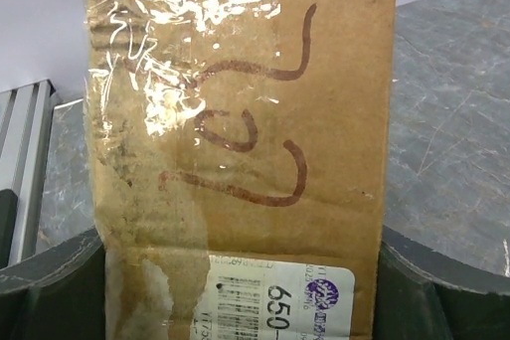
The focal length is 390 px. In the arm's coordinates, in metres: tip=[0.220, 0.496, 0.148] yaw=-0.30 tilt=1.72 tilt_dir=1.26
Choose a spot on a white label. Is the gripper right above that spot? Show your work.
White label: at (271, 323)
Spot straight below the gripper: (239, 205)
Gap right in the image ≈ 0.011 m
Gap up in the image ≈ -0.055 m
Image right, in the arm's axes = (cos(yaw), sin(yaw)) = (cos(-0.30), sin(-0.30)) = (0.955, -0.296)
Image up, in the arm's axes = (-sin(yaw), cos(yaw)) = (0.296, 0.955)
Move = gap right × image right + gap up × image up = 0.011 × (0.955, -0.296) + (-0.055) × (0.296, 0.955) = (-0.006, -0.056) m
Target = tip + move = (0.220, 0.496) + (-0.006, -0.056) = (0.214, 0.440) m
Distance to move = √((-0.006)² + (-0.056)²) = 0.056 m
Lined up (within 0.02 m)? 0.056 ≥ 0.02, so no
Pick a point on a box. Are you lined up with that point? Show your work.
Box: at (237, 114)
Spot straight below the gripper: (239, 205)
Gap right in the image ≈ 0.008 m
Gap up in the image ≈ -0.026 m (measured in the arm's xy plane; from this camera angle, the point appears above the landing spot)
Image right, in the arm's axes = (cos(yaw), sin(yaw)) = (cos(-0.30), sin(-0.30)) = (0.955, -0.296)
Image up, in the arm's axes = (-sin(yaw), cos(yaw)) = (0.296, 0.955)
Move = gap right × image right + gap up × image up = 0.008 × (0.955, -0.296) + (-0.026) × (0.296, 0.955) = (0.000, -0.027) m
Target = tip + move = (0.220, 0.496) + (0.000, -0.027) = (0.220, 0.469) m
Distance to move = √(0.000² + (-0.027)²) = 0.027 m
Lined up (within 0.02 m)? 0.027 ≥ 0.02, so no
